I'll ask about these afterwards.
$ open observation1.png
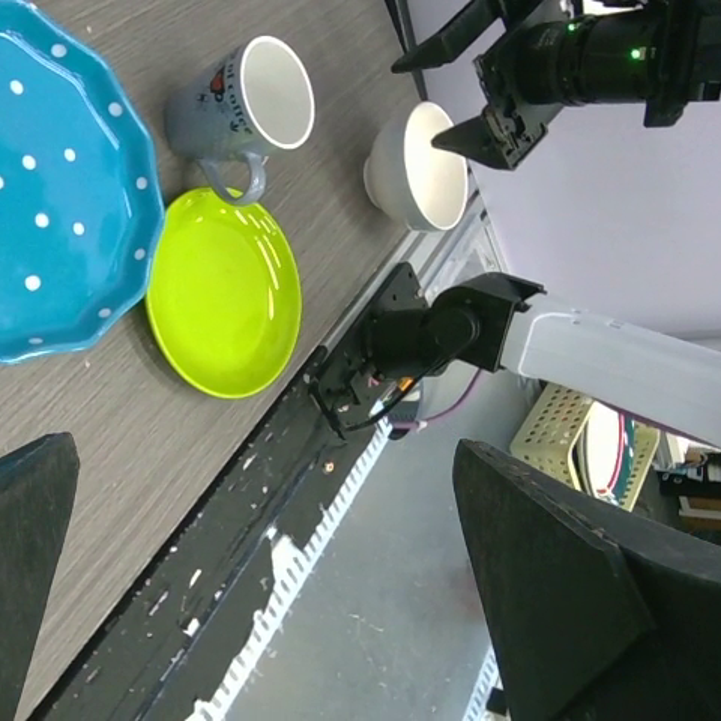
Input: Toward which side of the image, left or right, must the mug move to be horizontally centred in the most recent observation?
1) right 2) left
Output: 1)
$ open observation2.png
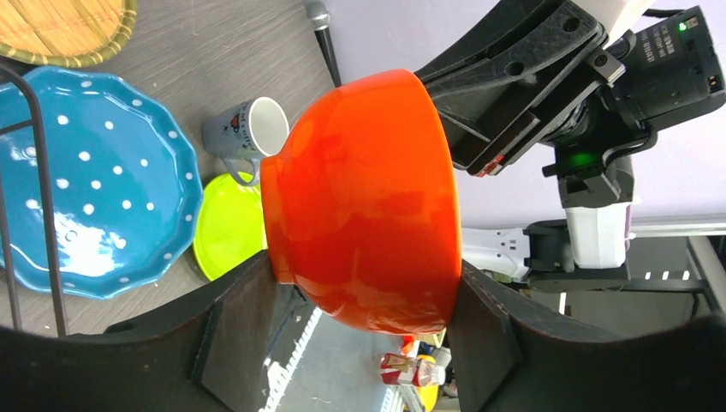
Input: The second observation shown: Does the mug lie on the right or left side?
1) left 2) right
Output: 1)
